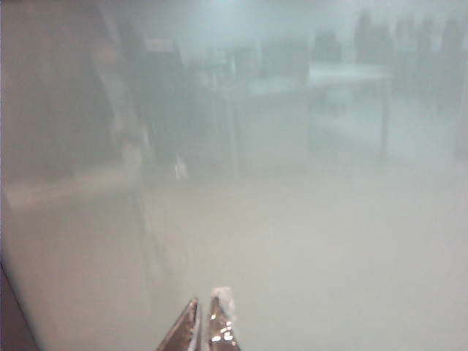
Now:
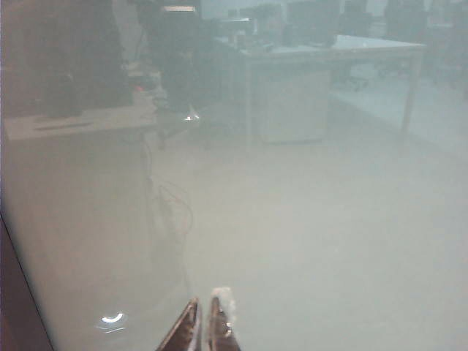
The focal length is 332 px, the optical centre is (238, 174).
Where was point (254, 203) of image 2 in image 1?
[240, 279]
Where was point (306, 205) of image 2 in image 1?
[284, 276]
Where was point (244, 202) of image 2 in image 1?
[232, 279]
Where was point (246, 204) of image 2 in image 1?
[233, 280]
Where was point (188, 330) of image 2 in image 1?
on the gripper
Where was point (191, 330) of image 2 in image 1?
on the gripper
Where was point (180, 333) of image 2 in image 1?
on the gripper
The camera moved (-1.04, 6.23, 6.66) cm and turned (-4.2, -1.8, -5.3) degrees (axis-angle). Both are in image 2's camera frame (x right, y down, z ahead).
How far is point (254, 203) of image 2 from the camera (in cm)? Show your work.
Match in image 1: (240, 279)
Lens distortion: small
Corrected for the turn = (240, 279) rotated by (4.2, 1.8, 5.3) degrees = (242, 253)
Parallax in y = 253 − 203 = 50 px
Pixels from centre = 253 − 174 = 79 px
Depth = (focal length × move down − pixels from centre × move ahead) ÷ parallax = (332 × 6.23 − 79 × 6.66) ÷ 50 = (2068.36 − 526.14) ÷ 50 = 1542.22 ÷ 50 = 30.8 cm
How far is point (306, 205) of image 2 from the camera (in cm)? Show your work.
Match in image 1: (284, 276)
Lens distortion: small
Corrected for the turn = (284, 276) rotated by (4.2, 1.8, 5.3) degrees = (285, 255)
Parallax in y = 255 − 205 = 50 px
Pixels from centre = 255 − 174 = 81 px
Depth = (focal length × move down − pixels from centre × move ahead) ÷ parallax = (332 × 6.23 − 81 × 6.66) ÷ 50 = (2068.36 − 539.46) ÷ 50 = 1528.9 ÷ 50 = 30.6 cm
